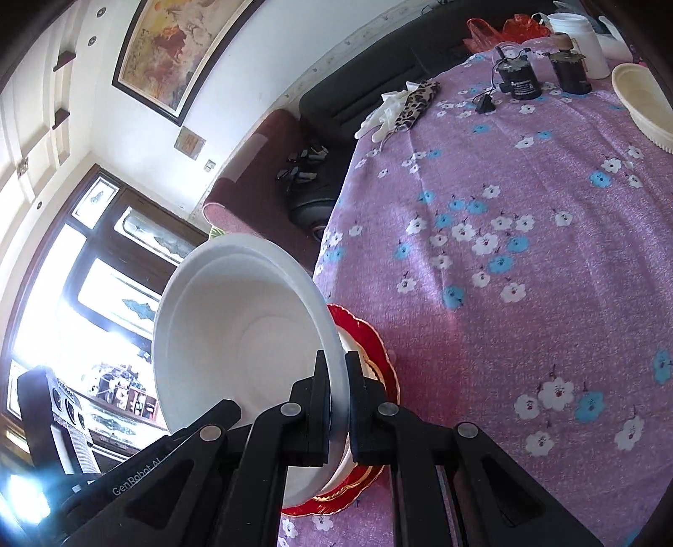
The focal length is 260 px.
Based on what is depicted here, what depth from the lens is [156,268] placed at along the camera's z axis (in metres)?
2.488

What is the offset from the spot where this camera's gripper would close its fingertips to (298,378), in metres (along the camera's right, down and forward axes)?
(-0.022, 0.018, 0.025)

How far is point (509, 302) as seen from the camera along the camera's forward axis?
16.8 centimetres

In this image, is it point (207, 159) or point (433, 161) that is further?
point (207, 159)

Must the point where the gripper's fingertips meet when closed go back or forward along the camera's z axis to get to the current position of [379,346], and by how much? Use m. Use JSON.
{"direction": "forward", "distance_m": 0.059}

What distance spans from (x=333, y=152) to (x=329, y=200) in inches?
15.03

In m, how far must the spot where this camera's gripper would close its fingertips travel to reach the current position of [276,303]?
0.055

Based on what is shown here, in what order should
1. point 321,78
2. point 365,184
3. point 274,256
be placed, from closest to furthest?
point 274,256, point 365,184, point 321,78

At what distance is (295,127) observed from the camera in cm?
149.2

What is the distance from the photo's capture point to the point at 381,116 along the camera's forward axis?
0.459m

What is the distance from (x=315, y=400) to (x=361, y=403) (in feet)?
0.051

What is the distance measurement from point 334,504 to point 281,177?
1.385 meters

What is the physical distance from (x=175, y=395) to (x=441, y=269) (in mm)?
247

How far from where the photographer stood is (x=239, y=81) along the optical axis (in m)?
1.311

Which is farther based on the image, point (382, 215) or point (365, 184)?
point (365, 184)

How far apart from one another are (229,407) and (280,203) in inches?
51.86

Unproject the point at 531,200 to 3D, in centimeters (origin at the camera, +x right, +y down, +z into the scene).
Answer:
(19.0, -8.5, 18.0)

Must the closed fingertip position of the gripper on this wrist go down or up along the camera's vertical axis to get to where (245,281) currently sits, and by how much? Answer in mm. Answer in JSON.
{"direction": "up", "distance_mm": 42}

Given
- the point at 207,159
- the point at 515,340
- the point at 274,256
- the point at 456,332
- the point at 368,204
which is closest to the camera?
the point at 274,256

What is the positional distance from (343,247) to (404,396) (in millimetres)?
214

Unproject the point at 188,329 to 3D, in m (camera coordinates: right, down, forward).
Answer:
(-0.103, 0.028, 0.163)

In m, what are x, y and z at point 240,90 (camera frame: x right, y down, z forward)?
(-0.673, -1.464, 1.384)

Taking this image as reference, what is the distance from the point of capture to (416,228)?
27.2cm

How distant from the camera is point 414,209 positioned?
28.9 cm

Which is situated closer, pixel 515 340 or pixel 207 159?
pixel 515 340

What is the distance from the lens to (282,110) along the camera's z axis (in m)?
1.488

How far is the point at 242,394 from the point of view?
0.167 meters
